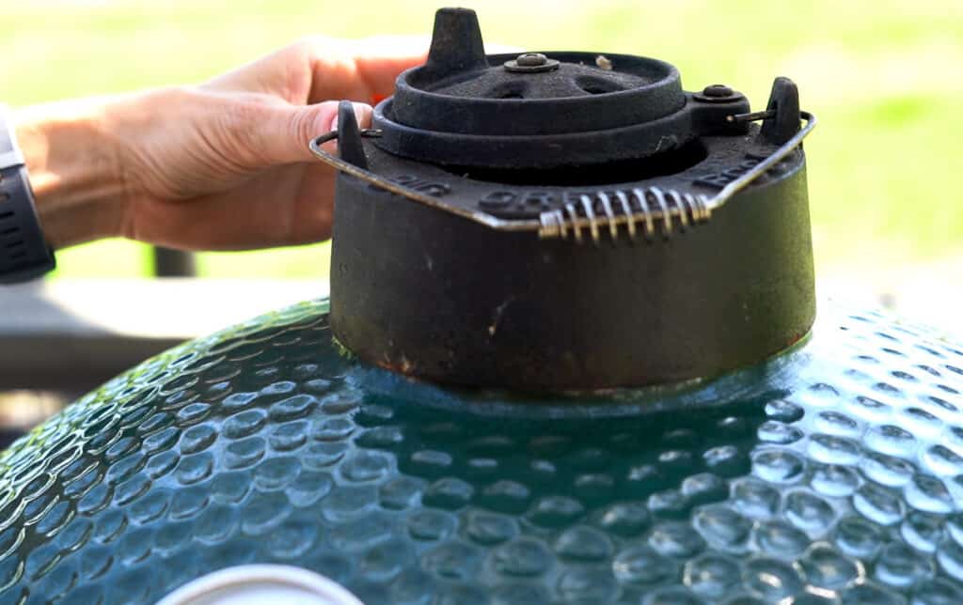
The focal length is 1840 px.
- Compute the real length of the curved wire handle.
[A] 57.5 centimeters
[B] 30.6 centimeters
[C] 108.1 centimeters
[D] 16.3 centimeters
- D
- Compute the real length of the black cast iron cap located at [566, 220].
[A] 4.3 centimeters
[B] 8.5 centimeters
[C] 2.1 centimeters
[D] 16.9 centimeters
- D
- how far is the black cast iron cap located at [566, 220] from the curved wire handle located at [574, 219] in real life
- 0.3 centimeters
